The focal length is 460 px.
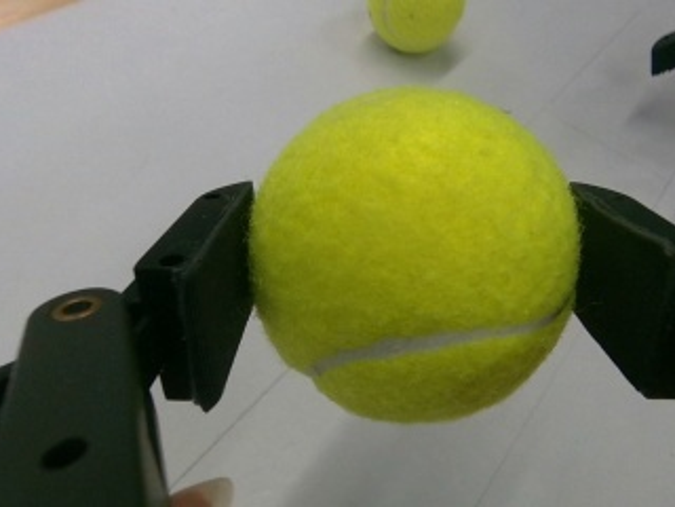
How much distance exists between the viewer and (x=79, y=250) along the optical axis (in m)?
0.231

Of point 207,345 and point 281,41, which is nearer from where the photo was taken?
point 207,345

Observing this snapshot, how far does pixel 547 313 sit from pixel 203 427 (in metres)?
0.151

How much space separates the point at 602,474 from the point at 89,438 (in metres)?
0.198

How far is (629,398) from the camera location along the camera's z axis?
19.6 cm

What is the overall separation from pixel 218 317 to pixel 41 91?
278 mm

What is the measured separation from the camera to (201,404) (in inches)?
3.34

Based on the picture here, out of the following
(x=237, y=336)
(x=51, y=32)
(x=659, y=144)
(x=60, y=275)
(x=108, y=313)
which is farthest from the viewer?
(x=51, y=32)

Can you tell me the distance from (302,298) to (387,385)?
2.2 centimetres

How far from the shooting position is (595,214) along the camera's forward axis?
0.090 metres

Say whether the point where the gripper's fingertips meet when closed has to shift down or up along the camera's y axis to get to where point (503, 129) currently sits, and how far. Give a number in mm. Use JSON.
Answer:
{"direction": "up", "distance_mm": 19}

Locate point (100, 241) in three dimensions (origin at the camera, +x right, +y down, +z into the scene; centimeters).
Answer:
(-11.4, -0.6, 23.3)

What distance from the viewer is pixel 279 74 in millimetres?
307

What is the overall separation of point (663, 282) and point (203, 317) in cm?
7.9

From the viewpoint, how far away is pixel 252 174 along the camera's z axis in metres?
0.259

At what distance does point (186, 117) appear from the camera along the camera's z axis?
0.283 m

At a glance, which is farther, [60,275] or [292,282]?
[60,275]

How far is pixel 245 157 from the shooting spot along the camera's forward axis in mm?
266

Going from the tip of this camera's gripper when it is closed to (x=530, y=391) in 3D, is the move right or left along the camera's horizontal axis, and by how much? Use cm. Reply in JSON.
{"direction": "right", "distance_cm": 7.1}

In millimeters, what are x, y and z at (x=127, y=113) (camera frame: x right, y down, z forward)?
(-124, -83, 283)

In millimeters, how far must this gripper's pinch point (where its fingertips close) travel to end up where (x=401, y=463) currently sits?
115

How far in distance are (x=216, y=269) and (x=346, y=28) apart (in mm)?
308

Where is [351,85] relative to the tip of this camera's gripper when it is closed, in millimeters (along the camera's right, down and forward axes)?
(-5, -107, 198)

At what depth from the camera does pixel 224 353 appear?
0.297 feet

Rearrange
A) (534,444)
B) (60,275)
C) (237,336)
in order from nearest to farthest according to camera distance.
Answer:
1. (237,336)
2. (534,444)
3. (60,275)

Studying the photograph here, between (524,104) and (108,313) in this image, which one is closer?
(108,313)

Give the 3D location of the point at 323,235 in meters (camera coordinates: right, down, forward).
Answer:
(-0.002, -0.003, 0.081)
